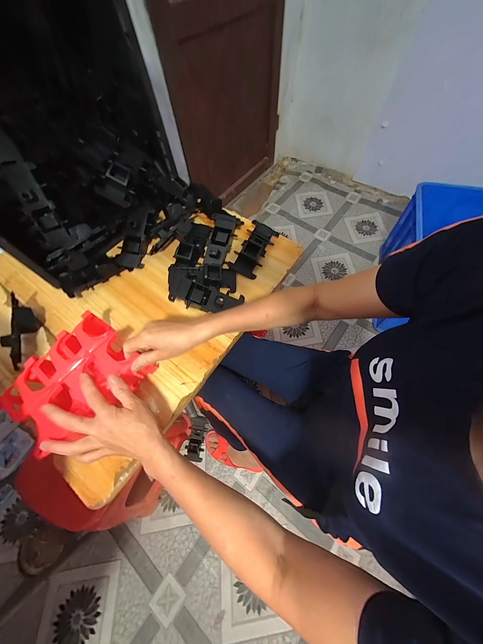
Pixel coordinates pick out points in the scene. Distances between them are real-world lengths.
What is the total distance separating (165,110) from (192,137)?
1.227 feet

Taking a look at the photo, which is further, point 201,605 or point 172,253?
point 201,605

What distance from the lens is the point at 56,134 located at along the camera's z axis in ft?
1.474

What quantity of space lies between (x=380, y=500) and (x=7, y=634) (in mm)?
1146

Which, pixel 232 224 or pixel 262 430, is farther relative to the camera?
pixel 232 224

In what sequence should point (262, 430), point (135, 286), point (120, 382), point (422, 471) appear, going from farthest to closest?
point (135, 286) > point (262, 430) > point (120, 382) > point (422, 471)

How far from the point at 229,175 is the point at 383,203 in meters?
1.010

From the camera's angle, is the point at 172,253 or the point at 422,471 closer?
the point at 422,471

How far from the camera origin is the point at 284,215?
4.464 ft

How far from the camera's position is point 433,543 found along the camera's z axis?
0.151 meters

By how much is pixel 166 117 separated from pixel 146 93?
1.526 feet

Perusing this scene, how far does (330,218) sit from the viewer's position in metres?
1.369

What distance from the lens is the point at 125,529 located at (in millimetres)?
740

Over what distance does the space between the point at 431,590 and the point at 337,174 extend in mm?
1864

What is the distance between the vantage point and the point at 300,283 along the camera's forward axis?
1.149 meters

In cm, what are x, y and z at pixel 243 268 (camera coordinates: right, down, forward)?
(0.5, -12.4, 51.2)

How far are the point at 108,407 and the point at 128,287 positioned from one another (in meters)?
0.298

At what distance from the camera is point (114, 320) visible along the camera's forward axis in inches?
18.66

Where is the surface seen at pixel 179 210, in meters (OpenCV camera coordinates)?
(-0.157, -0.282, 0.551)

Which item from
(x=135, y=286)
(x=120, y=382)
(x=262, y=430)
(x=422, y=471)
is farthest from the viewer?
(x=135, y=286)

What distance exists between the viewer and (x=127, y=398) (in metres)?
0.323

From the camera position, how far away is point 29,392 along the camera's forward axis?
0.340 metres

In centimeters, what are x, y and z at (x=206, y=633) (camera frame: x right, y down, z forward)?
(-10.0, 88.0, 61.6)
